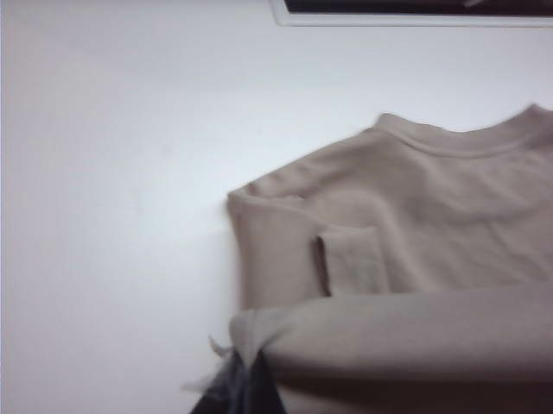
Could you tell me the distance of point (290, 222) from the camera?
0.250m

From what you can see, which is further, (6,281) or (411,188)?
(411,188)

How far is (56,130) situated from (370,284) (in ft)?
0.759

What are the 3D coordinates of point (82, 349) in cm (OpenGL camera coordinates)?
(-11.0, -7.8, -21.6)

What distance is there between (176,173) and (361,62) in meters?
0.198

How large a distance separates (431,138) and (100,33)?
10.84 inches

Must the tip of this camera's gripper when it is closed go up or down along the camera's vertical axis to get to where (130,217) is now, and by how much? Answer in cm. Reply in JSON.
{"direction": "up", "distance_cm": 3.2}

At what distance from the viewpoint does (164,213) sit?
258 millimetres

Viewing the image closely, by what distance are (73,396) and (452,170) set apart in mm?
297

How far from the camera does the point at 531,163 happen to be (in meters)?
0.344

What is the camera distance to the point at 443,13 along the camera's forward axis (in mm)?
409

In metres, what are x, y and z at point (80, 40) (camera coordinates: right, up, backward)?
(-0.154, 0.127, -0.299)

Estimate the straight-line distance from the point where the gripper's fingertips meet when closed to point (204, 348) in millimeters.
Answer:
146

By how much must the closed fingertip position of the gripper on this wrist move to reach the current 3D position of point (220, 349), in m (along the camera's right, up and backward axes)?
(-0.028, -0.045, -0.136)

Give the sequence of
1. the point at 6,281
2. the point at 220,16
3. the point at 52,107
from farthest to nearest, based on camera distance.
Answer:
the point at 220,16, the point at 52,107, the point at 6,281

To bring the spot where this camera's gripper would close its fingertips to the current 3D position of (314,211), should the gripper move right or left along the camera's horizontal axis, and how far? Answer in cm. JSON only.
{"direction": "right", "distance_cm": 3.0}

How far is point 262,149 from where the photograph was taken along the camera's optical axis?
0.294m

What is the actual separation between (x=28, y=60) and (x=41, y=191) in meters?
0.107

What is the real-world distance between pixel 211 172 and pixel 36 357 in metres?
0.149

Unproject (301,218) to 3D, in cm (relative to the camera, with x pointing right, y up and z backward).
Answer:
(1.2, -0.7, -25.2)

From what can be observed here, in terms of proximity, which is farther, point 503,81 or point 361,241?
point 503,81

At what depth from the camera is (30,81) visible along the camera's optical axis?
0.276 meters

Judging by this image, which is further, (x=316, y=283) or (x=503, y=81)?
(x=503, y=81)

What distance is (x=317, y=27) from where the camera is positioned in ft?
1.181

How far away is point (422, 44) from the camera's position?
38.2 cm

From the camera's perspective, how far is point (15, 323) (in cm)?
21.5

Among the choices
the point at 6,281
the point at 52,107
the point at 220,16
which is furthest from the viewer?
the point at 220,16
